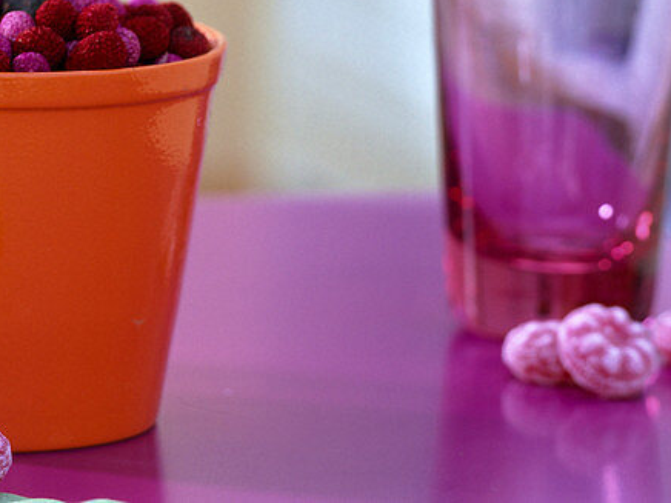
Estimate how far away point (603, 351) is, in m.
1.60
